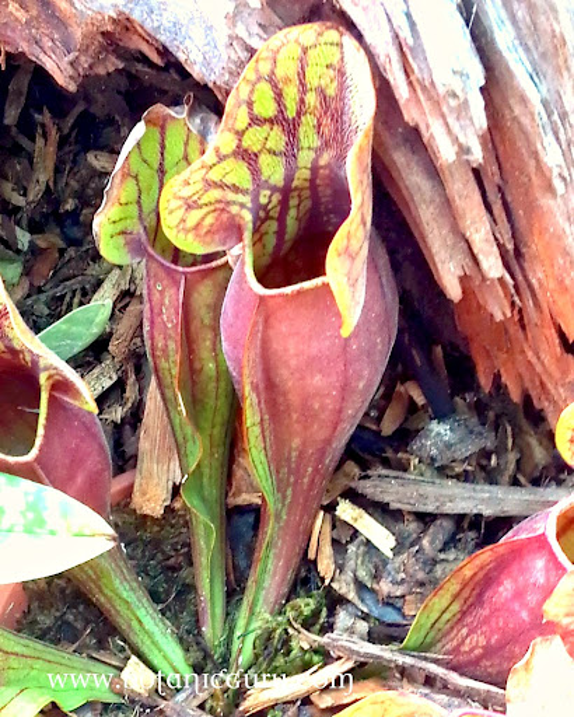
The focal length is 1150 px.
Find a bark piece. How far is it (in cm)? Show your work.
Pixel: (156, 460)
Endpoints: (154, 380), (154, 517)
Size in the image = 517 - 380 = 137 px
True size ≈ 3.9 cm
Distance from the camera = focal length · true size / size in the image = 1150 · 3.9 / 137 = 32.7 cm
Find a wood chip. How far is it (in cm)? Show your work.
Pixel: (406, 661)
Endpoints: (294, 625), (504, 700)
Size in the image = √((504 - 294)² + (700 - 625)²) = 223 px
True size ≈ 5.2 cm
Distance from the camera = focal length · true size / size in the image = 1150 · 5.2 / 223 = 26.8 cm
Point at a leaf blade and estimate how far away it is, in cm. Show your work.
Pixel: (77, 329)
Endpoints: (48, 347), (111, 307)
Size in the image = √((111 - 48)² + (347 - 307)²) = 75 px
True size ≈ 2.0 cm
Distance from the camera = focal length · true size / size in the image = 1150 · 2.0 / 75 = 30.7 cm
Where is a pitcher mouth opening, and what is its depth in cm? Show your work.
Pixel: (304, 241)
Endpoints: (262, 287), (346, 181)
Size in the image = √((346 - 262)² + (287 - 181)²) = 135 px
True size ≈ 3.4 cm
Distance from the camera = focal length · true size / size in the image = 1150 · 3.4 / 135 = 29.0 cm
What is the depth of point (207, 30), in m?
0.277
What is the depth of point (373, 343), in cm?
26.6
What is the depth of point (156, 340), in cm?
29.1
